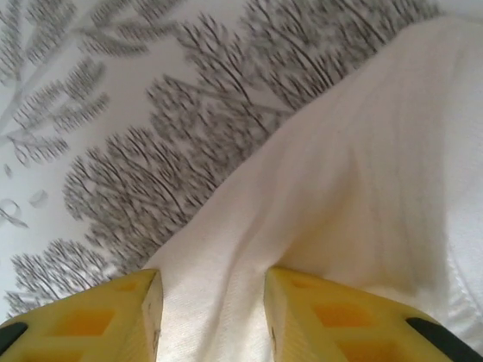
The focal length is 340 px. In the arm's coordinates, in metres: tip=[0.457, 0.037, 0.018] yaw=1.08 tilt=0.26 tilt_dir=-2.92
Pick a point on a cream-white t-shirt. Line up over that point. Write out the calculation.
Cream-white t-shirt: at (362, 173)
Where the gripper would land: (215, 276)
Gap right in the image ~ 0.037 m
Gap up in the image ~ 0.033 m
Image right, in the arm's axes = (cos(yaw), sin(yaw)) = (cos(1.08), sin(1.08)) = (0.471, 0.882)
Image up, in the arm's axes = (-sin(yaw), cos(yaw)) = (-0.882, 0.471)
Move = gap right * image right + gap up * image up = 0.037 * (0.471, 0.882) + 0.033 * (-0.882, 0.471) = (-0.012, 0.048) m
Target = tip + move = (0.457, 0.037) + (-0.012, 0.048) = (0.445, 0.085) m
Distance to move = sqrt((-0.012)**2 + 0.048**2) = 0.049 m
Lined up before moving (within 0.02 m)? 0.049 >= 0.02, so no
